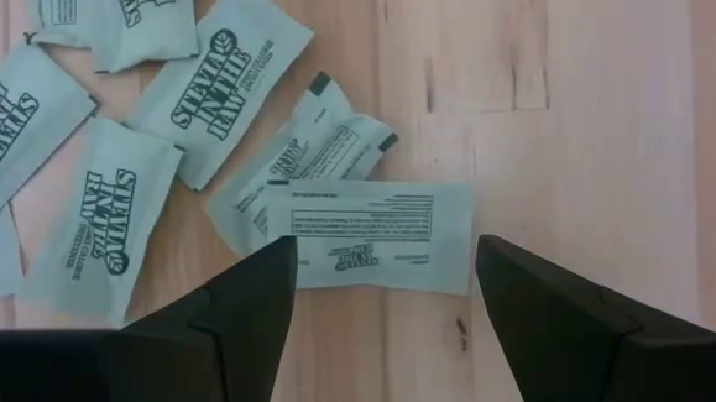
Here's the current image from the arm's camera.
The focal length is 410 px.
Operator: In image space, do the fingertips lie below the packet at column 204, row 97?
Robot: Yes.
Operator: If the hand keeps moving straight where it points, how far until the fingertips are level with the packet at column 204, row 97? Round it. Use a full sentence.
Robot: Counting only the direction the gripper points, the packet at column 204, row 97 is ahead of the jaw tips by 3 centimeters.
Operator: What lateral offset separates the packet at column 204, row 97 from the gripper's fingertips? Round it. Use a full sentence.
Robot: To line the gripper up with the packet at column 204, row 97, it needs to move 6 centimeters to the left.
